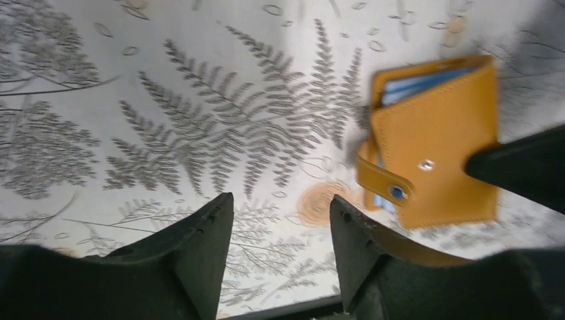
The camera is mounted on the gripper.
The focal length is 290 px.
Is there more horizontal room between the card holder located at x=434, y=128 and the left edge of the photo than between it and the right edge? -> Yes
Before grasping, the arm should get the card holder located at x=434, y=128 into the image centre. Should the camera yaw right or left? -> Right
